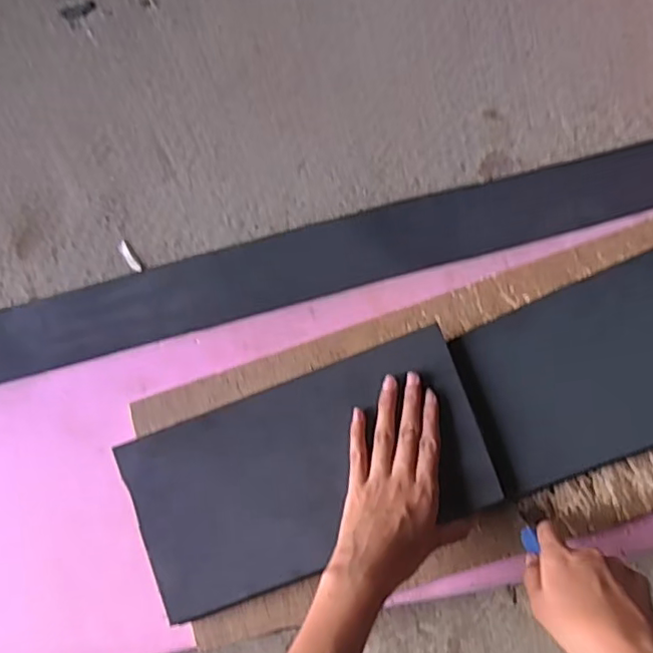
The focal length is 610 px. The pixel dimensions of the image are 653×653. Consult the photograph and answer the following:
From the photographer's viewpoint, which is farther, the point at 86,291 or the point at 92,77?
the point at 92,77

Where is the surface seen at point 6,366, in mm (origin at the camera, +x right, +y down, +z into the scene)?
(-335, 55, 668)

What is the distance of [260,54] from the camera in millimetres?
744

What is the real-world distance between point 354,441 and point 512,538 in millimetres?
147

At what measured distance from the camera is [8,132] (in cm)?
77.5

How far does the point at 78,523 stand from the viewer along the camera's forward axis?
53.2 centimetres

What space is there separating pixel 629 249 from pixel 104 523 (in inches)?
19.86

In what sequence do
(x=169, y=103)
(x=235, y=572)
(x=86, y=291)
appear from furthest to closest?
(x=169, y=103) → (x=86, y=291) → (x=235, y=572)

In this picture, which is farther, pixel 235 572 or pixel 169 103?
pixel 169 103

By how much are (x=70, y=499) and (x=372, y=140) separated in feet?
1.514

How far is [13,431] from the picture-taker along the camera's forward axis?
1.830 feet

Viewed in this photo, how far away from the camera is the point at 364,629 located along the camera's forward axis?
354 mm

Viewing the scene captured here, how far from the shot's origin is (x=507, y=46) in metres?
0.687

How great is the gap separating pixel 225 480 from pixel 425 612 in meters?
0.228

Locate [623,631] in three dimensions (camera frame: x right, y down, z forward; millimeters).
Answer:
(170, 174, 304)

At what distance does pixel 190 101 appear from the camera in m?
0.744

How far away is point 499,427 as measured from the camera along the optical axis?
46.4cm

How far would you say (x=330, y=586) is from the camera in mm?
373

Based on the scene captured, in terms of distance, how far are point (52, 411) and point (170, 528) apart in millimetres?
170

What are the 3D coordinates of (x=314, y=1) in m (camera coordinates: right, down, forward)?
(-0.008, -0.322, 0.750)

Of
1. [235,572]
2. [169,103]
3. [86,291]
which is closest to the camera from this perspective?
[235,572]

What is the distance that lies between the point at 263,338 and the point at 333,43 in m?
0.350
